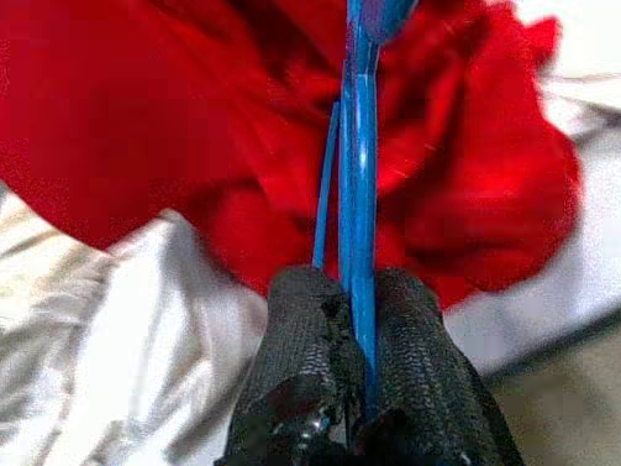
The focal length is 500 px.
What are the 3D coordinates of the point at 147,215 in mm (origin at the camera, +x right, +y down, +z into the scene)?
(-70, -7, 210)

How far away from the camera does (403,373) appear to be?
2.60 inches

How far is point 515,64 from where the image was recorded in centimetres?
21.6

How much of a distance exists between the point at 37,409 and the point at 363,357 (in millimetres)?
372

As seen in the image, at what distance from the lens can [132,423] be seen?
1.117ft

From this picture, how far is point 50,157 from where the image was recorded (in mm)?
193

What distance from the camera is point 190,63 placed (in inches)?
7.32

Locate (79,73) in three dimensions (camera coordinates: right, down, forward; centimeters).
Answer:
(-8.6, -5.9, 18.2)

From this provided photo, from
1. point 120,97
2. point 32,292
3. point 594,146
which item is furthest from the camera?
point 32,292

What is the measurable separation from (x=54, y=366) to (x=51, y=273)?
0.372ft

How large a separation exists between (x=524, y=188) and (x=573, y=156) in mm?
69

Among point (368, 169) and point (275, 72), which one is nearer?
point (368, 169)

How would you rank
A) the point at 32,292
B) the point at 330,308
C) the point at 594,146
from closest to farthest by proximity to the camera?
1. the point at 330,308
2. the point at 594,146
3. the point at 32,292

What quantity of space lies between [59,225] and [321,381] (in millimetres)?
182

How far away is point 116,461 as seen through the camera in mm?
329

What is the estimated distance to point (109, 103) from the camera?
187mm

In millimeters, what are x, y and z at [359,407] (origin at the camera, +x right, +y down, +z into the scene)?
(7, 23, 65)

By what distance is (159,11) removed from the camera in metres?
0.183

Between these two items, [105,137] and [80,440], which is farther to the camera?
[80,440]

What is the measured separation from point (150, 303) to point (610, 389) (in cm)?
86.7

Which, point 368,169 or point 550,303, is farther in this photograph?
point 550,303

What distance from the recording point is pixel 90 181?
7.87 inches

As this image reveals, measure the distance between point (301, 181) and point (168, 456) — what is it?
0.209 m
